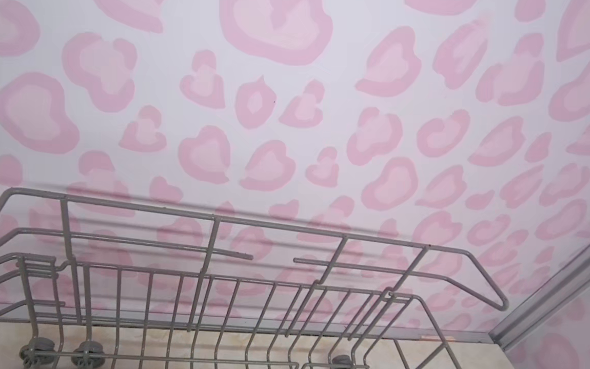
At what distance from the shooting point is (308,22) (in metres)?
0.328

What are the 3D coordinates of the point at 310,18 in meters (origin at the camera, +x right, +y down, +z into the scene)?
(0.011, -0.135, 0.327)

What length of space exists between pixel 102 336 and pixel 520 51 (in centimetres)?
55.6

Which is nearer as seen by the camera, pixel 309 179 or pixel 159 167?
pixel 159 167

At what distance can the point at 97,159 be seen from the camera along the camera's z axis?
0.334 metres

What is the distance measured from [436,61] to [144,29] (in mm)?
280

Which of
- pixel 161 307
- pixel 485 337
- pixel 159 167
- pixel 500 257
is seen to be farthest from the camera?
pixel 485 337

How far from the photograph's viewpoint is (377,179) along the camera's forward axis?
1.441 ft

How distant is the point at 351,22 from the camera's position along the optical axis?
33.8 cm

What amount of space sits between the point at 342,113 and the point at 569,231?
0.438m

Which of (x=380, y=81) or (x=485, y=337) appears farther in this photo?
(x=485, y=337)

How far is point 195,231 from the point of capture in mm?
412

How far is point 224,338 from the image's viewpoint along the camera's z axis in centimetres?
45.7

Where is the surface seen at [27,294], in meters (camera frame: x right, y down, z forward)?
(-0.254, 0.097, 0.289)

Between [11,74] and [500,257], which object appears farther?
[500,257]

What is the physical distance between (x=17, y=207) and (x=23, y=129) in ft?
0.293

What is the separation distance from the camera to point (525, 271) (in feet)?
2.028

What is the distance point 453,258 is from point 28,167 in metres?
0.576

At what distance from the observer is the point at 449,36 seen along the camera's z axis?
14.54 inches

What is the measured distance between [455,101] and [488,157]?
99 mm

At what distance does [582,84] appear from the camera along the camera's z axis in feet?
1.425

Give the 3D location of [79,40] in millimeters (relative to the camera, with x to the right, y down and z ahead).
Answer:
(-182, -112, 282)

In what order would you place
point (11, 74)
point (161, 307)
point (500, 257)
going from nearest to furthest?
1. point (11, 74)
2. point (161, 307)
3. point (500, 257)
